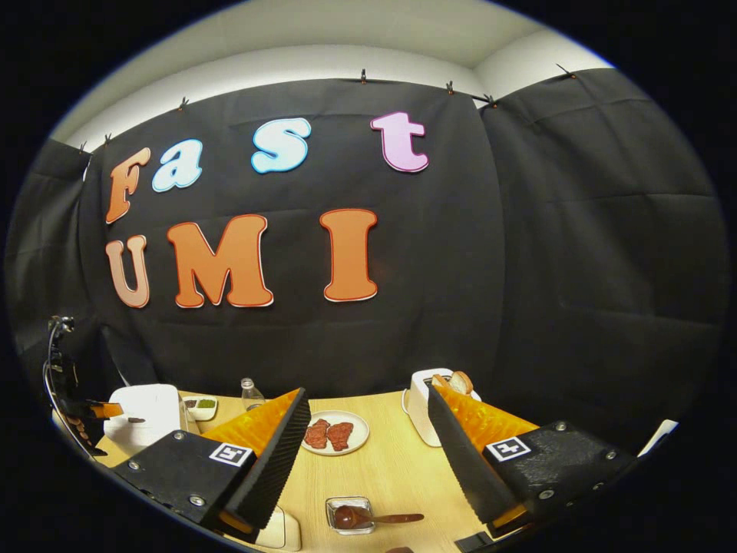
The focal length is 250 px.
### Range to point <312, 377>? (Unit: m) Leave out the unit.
0.72

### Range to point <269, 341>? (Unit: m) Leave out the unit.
0.69

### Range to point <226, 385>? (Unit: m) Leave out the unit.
0.67

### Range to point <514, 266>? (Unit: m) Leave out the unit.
0.76

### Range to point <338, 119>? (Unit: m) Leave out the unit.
0.65

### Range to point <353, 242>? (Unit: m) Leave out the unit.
0.70

